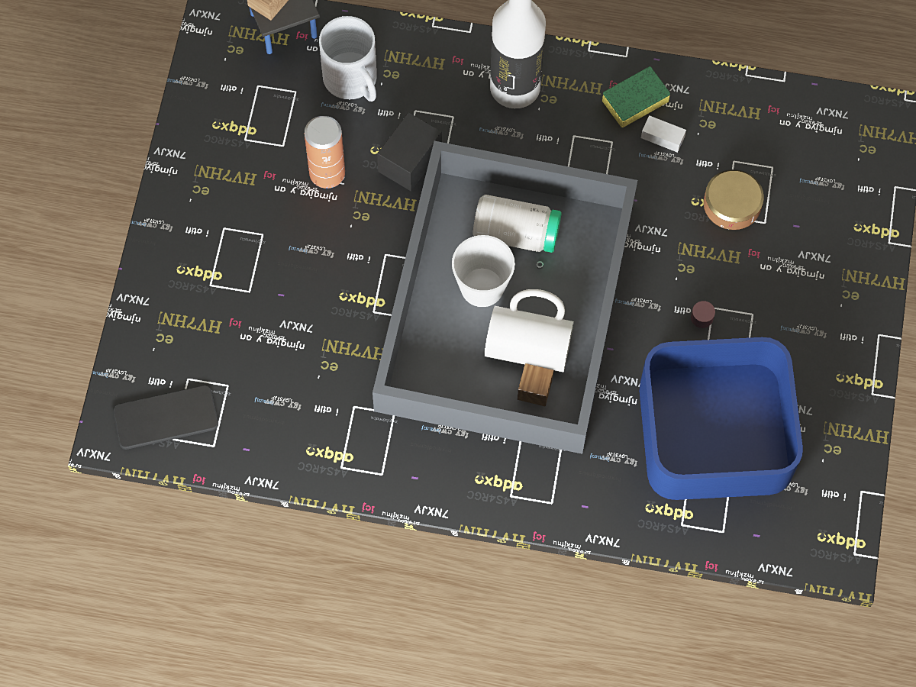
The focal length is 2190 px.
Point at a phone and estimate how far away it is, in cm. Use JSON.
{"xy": [165, 417], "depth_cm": 308.3}
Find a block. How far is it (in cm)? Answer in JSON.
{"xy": [663, 133], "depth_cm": 324.2}
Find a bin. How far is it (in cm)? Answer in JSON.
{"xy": [720, 418], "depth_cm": 309.3}
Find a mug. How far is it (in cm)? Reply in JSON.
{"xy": [530, 334], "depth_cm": 306.2}
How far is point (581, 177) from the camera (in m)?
3.156
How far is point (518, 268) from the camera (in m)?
3.180
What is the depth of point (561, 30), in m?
4.183
